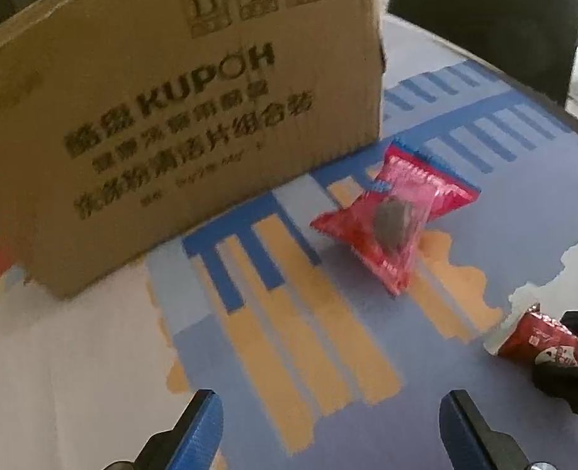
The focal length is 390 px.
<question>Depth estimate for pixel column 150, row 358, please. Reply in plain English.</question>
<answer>I'd estimate 181 mm.</answer>
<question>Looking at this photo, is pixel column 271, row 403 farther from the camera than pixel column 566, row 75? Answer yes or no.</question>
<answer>No.</answer>
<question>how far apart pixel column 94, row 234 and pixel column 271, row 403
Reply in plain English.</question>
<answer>About 129 mm.</answer>
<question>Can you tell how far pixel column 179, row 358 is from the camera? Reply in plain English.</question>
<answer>Pixel column 179, row 358 sits about 178 mm away.</answer>
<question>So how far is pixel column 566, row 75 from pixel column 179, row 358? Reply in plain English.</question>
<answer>Close to 659 mm.</answer>
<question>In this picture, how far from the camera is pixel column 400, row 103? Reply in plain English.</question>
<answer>It's about 269 mm away.</answer>
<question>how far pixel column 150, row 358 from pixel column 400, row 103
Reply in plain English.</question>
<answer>Roughly 237 mm.</answer>
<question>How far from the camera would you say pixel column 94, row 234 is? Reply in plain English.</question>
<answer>Its depth is about 193 mm.</answer>
